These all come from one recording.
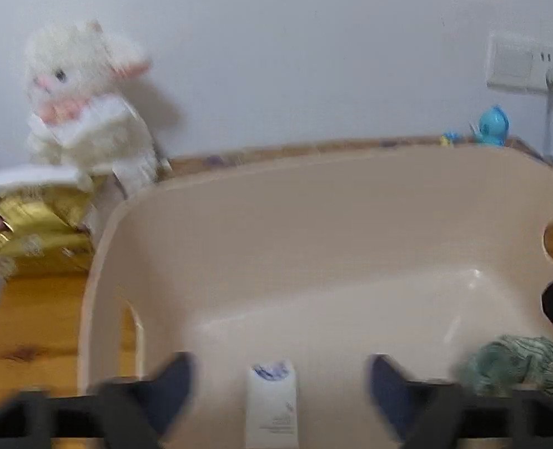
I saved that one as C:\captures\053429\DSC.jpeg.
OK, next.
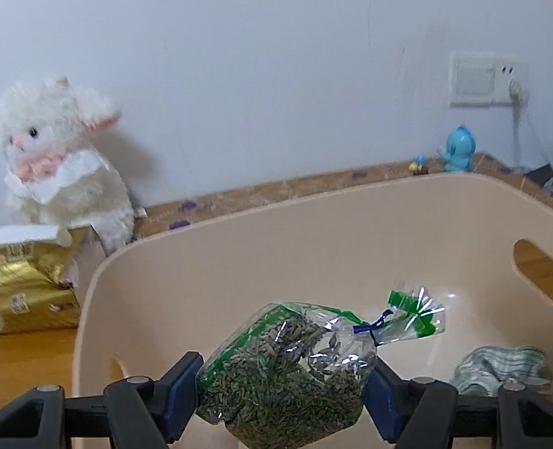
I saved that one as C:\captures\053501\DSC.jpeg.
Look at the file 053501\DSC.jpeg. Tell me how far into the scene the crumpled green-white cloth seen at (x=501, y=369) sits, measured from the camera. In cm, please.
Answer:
22.7 cm
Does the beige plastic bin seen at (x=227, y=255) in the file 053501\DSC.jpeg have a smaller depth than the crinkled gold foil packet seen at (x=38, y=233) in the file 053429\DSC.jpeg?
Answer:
Yes
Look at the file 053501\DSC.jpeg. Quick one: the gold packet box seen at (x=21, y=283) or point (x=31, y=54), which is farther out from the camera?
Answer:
Point (x=31, y=54)
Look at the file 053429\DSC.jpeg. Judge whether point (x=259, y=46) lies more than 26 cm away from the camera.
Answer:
Yes
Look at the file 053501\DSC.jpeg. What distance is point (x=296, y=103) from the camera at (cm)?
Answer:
55.0 cm
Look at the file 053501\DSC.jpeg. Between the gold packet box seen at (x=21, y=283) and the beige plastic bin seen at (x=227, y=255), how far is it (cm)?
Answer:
22.7 cm
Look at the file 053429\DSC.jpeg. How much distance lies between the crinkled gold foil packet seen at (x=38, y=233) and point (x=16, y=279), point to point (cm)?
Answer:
6.5 cm
